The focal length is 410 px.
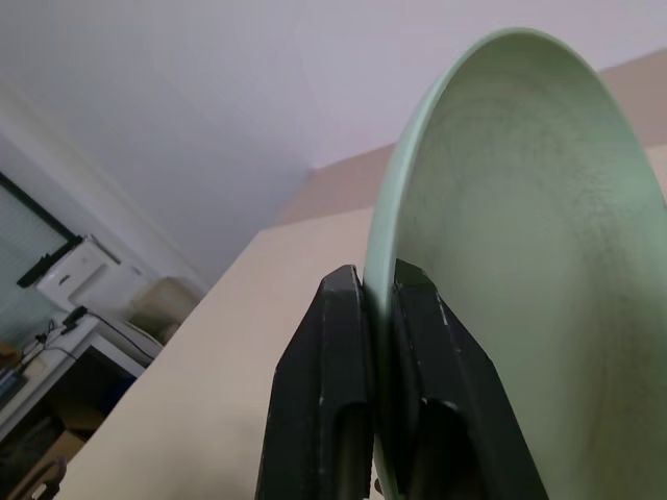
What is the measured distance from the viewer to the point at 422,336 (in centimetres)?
6.6

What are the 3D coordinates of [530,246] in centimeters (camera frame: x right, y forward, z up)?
(7.8, 15.4, 0.1)

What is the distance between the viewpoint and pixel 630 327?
168 millimetres

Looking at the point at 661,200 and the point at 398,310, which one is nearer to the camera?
the point at 398,310

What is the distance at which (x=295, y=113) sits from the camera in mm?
845

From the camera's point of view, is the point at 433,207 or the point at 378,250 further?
the point at 433,207

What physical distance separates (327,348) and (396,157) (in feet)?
0.142

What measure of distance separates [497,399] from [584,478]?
11.3 cm

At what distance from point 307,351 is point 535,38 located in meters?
0.120

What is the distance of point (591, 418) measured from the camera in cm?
14.9

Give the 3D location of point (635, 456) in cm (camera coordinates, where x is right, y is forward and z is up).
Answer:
(10.9, 14.3, -7.3)

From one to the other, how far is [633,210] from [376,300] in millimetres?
163

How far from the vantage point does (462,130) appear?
0.412 feet

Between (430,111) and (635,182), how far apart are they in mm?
141

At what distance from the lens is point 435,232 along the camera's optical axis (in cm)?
12.1

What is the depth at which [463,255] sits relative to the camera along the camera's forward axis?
13.0 centimetres

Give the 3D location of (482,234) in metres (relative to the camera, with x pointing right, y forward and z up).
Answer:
(0.052, 0.137, 0.005)

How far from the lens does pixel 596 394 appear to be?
154mm

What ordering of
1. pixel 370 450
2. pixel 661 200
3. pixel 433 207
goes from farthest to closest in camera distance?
pixel 661 200, pixel 433 207, pixel 370 450

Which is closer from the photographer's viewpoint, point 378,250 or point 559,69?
point 378,250

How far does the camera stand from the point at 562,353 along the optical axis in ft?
0.503

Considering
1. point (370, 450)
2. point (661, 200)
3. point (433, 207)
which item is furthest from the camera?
point (661, 200)

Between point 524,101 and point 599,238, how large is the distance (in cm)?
7.7
